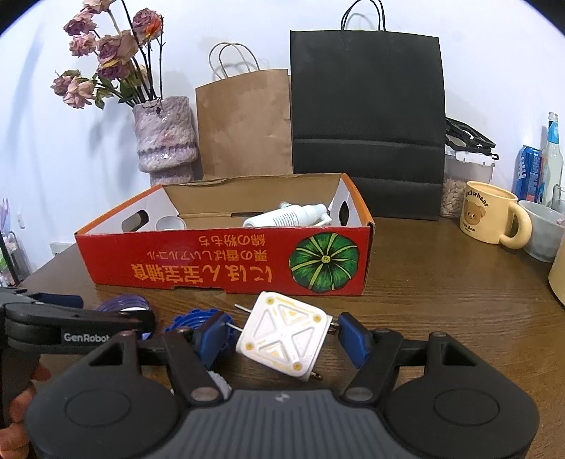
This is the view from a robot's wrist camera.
From the lens, the black bag near (x=367, y=124) is about 0.360m away.
The depth of the vase near (x=164, y=141) is 0.438m.
From the camera's viewpoint, the farther of the white plug adapter near (x=284, y=335) and the white bottle near (x=286, y=217) is the white bottle.
The estimated distance from the vase near (x=164, y=141) to the red cardboard box near (x=226, y=261) is 0.355m.
The distance separating the bear mug near (x=489, y=217) and the point at (x=172, y=364) is roughly 0.415m.
